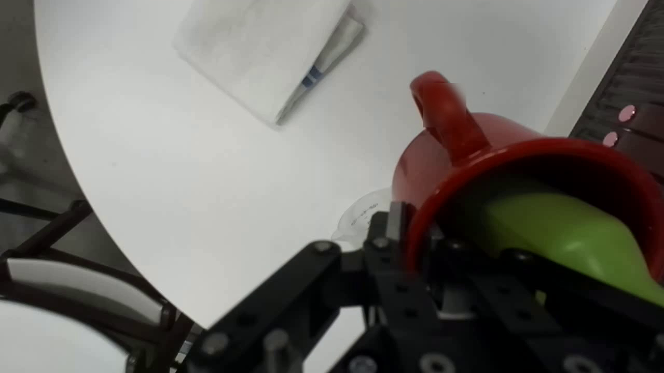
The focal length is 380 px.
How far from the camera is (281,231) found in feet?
1.67

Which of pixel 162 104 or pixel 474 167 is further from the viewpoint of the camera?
pixel 162 104

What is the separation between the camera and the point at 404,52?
0.42m

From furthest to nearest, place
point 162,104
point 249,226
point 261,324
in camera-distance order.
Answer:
point 249,226
point 162,104
point 261,324

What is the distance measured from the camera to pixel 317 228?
50.3 cm

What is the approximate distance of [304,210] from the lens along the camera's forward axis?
495mm

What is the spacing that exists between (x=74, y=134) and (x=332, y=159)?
0.33m

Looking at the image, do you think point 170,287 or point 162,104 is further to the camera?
point 170,287

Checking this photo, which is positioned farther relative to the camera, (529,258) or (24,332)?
(24,332)

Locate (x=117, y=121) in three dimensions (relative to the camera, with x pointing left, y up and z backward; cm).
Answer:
(26.6, 8.1, -47.1)

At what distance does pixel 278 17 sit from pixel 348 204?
0.23 meters

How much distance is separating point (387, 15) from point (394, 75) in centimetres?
6.2

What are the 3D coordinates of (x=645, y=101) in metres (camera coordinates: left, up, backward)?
(-0.256, 0.070, -0.312)

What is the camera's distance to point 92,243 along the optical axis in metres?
1.42

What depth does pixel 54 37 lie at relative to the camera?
1.444 ft

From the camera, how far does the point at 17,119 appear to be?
122.7 centimetres

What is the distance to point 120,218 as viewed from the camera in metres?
0.52

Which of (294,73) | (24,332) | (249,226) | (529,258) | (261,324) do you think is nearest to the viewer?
(261,324)

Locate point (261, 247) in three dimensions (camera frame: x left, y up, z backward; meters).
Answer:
(0.097, -0.083, -0.521)

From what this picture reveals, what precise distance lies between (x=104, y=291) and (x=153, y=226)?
60.6 centimetres

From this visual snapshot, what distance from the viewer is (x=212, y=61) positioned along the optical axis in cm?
42.2

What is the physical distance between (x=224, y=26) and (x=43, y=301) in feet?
2.88

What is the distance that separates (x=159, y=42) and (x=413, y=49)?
28.5cm
